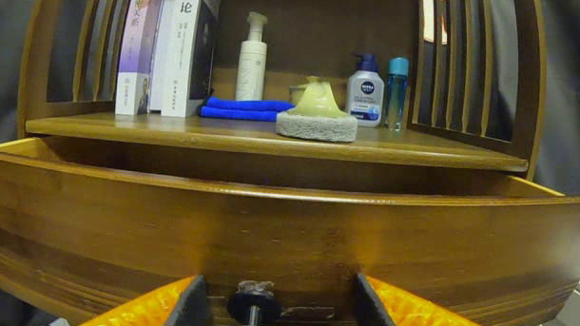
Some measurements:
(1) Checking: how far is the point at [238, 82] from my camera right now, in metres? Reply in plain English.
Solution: Relative to the camera, the point at [238, 82] sits at a depth of 0.482 metres.
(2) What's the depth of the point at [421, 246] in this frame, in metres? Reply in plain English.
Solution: In camera coordinates, the point at [421, 246] has a depth of 0.140 metres.
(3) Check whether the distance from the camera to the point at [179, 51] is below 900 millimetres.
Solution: yep
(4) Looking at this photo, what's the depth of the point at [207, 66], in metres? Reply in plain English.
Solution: Along the camera's viewing axis, the point at [207, 66] is 0.493 metres out.
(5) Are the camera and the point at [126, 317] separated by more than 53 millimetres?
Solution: yep
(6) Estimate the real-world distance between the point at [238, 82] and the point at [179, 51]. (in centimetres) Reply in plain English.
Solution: The point at [238, 82] and the point at [179, 51] are 13.1 centimetres apart.
